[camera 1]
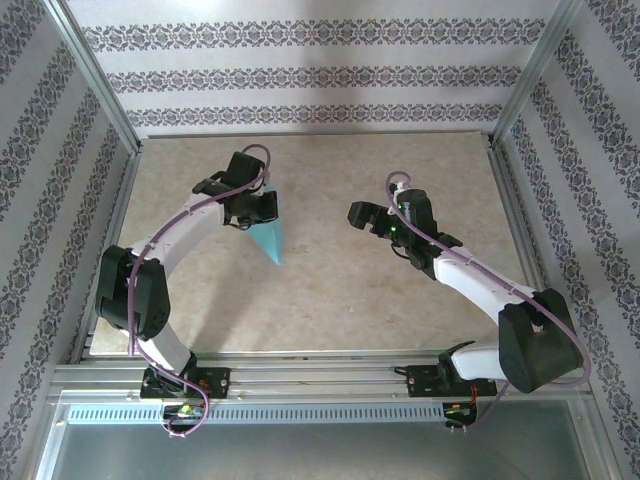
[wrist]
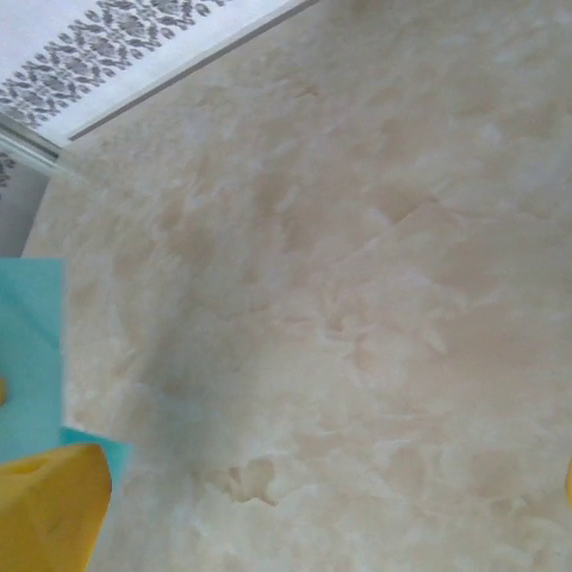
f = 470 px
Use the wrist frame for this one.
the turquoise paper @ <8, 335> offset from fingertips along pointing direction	0.142 metres
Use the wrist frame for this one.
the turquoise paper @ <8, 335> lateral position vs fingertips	0.173 metres left
